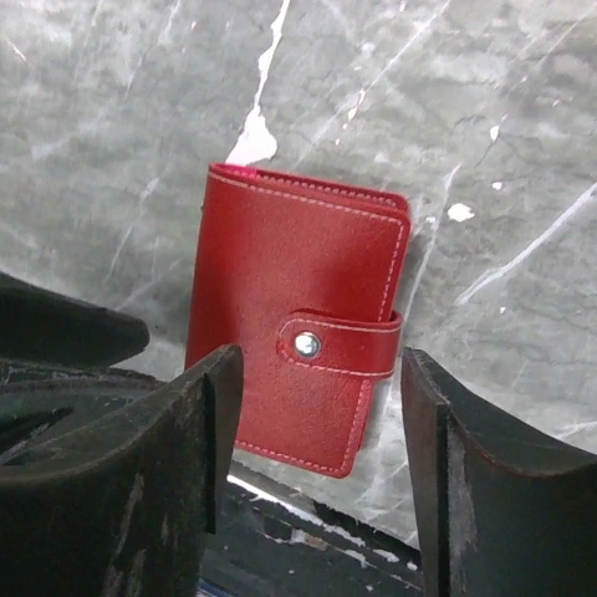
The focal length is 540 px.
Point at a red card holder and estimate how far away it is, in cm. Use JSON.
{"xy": [304, 236], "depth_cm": 18.7}
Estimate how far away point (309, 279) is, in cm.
18.9
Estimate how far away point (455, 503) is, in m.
0.075
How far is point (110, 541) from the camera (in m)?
0.064
